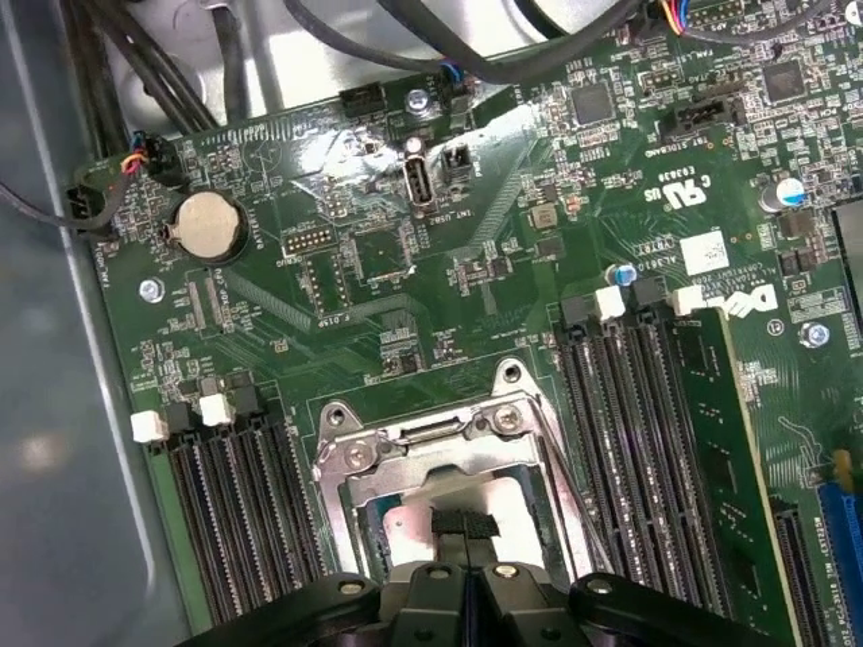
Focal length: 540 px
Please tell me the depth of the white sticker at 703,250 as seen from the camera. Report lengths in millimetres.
164 mm.
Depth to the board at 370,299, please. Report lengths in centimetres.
16.7 cm.
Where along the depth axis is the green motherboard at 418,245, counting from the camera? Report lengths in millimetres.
166 mm.
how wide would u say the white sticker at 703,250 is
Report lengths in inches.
0.5 in.
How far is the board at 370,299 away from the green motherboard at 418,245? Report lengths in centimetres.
2.3 cm.
